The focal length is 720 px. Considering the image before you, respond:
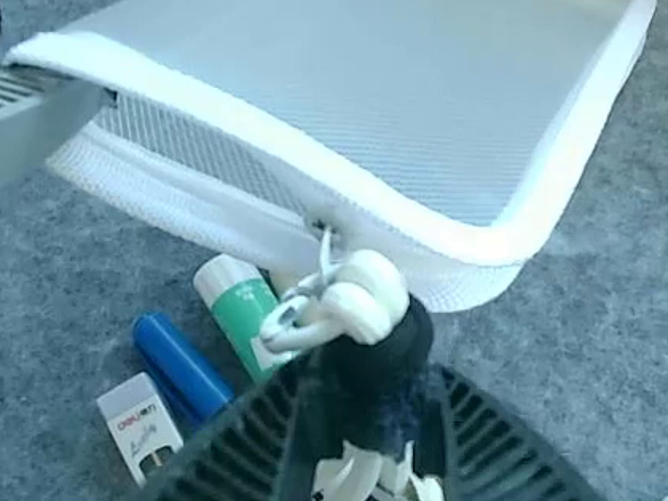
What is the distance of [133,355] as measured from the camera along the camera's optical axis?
0.789ft

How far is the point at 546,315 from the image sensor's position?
0.24 m

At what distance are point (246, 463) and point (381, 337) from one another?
2.7 cm

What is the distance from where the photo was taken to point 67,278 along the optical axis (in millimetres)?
253

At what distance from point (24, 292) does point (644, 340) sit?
20.6 cm

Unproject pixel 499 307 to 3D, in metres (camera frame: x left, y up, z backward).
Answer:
(-0.056, -0.019, -0.240)

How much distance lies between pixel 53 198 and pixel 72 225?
14mm

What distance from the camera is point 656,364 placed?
0.748 ft

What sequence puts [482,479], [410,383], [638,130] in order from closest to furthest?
[482,479], [410,383], [638,130]

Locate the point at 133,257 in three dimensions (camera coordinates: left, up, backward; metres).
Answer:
(0.068, -0.002, -0.255)

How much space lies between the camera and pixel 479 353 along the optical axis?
233mm

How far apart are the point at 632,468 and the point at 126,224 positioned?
186mm

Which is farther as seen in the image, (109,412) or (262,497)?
(109,412)

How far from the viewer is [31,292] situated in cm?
25.2

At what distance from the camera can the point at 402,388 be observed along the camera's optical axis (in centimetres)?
11.5

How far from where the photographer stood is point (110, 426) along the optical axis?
219 mm

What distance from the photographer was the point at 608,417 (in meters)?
0.22

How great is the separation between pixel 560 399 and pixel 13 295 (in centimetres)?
18.2

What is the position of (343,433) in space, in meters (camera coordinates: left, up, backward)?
(-0.002, -0.030, -0.120)

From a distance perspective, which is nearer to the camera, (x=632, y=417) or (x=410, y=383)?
(x=410, y=383)

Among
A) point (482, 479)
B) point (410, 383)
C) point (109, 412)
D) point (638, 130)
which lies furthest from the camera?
point (638, 130)

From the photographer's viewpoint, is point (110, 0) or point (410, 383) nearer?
point (410, 383)
